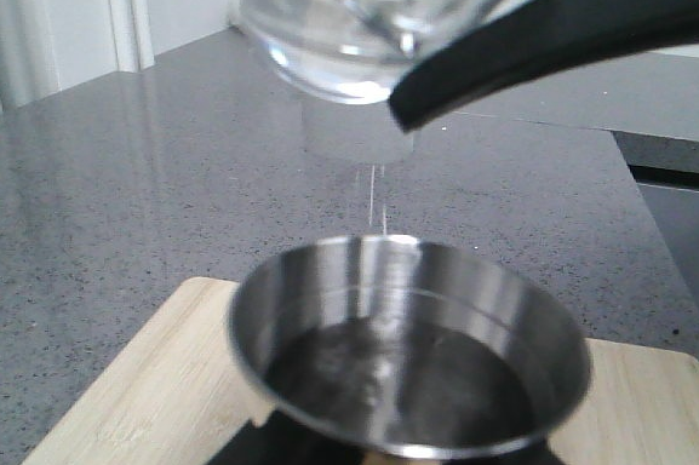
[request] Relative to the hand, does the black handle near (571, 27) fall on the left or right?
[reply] Right.
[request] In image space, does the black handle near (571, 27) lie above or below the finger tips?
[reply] Above.
